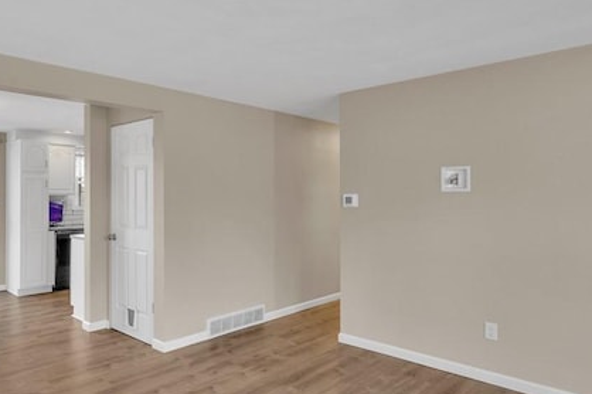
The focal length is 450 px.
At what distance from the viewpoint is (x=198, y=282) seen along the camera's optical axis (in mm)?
4097

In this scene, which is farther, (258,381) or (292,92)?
(292,92)

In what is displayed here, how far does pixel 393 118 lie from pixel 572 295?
177 cm

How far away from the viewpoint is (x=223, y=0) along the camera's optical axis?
2.12 metres

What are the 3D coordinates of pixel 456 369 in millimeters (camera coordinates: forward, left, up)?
(3596, -1187, -1299)

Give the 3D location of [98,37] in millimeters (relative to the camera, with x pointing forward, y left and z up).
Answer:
(2491, 1162, 938)

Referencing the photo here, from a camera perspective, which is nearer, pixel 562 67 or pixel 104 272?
pixel 562 67

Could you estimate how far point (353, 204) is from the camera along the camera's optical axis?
4132 mm

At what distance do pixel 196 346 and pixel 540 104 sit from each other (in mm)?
3273

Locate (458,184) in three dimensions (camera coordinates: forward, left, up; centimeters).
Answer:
(359, -120, 9)

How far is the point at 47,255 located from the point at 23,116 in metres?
2.09

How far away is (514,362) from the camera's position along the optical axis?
3.37m

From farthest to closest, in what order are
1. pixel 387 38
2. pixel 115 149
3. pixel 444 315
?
pixel 115 149
pixel 444 315
pixel 387 38

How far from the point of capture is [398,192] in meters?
3.88

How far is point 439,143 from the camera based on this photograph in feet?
12.1

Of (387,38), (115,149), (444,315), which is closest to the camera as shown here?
(387,38)

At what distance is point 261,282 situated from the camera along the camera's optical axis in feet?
15.6

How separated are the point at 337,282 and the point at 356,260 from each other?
5.87ft

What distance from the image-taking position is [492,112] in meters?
3.43

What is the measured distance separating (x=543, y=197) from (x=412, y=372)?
157 cm

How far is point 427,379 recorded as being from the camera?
349cm

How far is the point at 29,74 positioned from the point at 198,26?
1.31m
